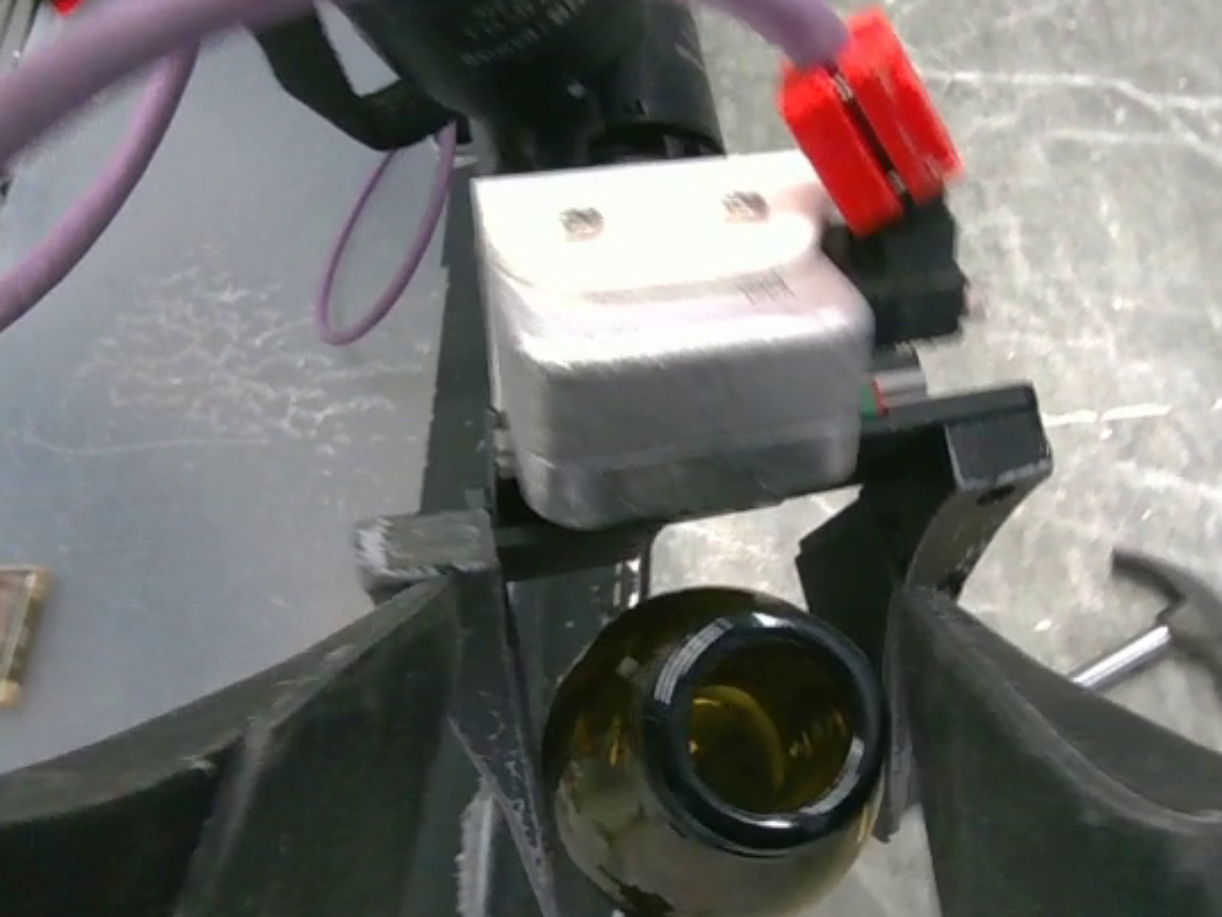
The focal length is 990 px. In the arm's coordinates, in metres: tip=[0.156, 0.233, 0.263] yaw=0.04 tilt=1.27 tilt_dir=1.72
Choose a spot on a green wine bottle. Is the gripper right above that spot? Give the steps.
Green wine bottle: at (717, 728)
Where the gripper would land: (672, 609)
Offset right in the image ≈ -0.008 m, ignoring height (the point only appears right of the landing spot because of the viewpoint)
Offset up in the image ≈ -0.011 m
Image right, in the arm's axes = (cos(yaw), sin(yaw)) = (cos(0.04), sin(0.04)) = (0.999, 0.040)
Image up, in the arm's axes = (-sin(yaw), cos(yaw)) = (-0.040, 0.999)
Move = offset right × image right + offset up × image up = -0.008 × (0.999, 0.040) + (-0.011) × (-0.040, 0.999) = (-0.008, -0.011) m
Goal = tip + move = (0.156, 0.233) + (-0.008, -0.011) = (0.148, 0.222) m
Distance to move = √((-0.008)² + (-0.011)²) = 0.014 m
Lined up (within 0.02 m)? 0.014 < 0.02, so yes
